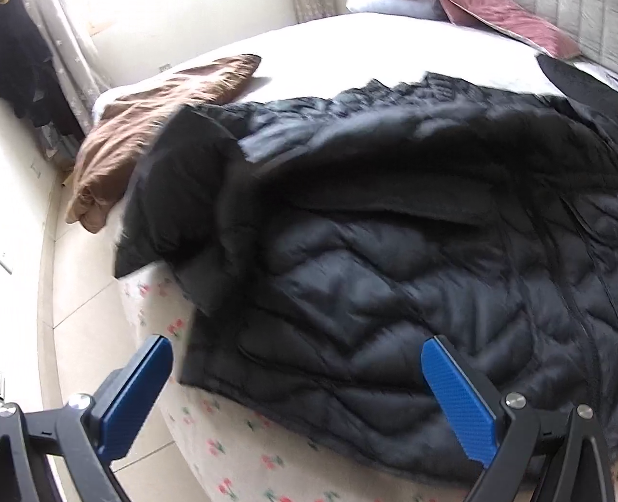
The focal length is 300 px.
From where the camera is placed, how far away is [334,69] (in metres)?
0.61

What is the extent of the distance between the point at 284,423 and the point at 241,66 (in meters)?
0.77

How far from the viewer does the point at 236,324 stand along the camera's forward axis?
190mm

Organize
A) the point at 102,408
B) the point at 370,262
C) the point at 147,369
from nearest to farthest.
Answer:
the point at 102,408, the point at 147,369, the point at 370,262

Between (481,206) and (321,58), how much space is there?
688 millimetres

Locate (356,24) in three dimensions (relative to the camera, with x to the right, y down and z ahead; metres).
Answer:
(0.224, -1.008, 1.021)

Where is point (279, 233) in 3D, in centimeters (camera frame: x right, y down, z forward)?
(-2.3, -1.4, 23.6)

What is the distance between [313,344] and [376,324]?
0.04m

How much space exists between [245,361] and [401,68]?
69.2 centimetres

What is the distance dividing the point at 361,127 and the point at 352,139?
18 millimetres

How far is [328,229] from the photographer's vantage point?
22.7 cm

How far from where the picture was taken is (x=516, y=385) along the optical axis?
135 millimetres

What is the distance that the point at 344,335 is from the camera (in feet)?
0.57

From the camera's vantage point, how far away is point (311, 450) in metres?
0.15

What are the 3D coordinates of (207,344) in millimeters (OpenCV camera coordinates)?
(-67, 62, 182)

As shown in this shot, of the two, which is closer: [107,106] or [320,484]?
[320,484]

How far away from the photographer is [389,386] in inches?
6.08

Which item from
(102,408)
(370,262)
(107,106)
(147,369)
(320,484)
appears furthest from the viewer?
(107,106)

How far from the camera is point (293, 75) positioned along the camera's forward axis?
0.62 meters

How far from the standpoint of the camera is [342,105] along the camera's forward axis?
0.39 m

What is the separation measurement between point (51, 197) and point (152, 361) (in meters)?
1.77

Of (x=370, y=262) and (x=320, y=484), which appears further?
(x=370, y=262)
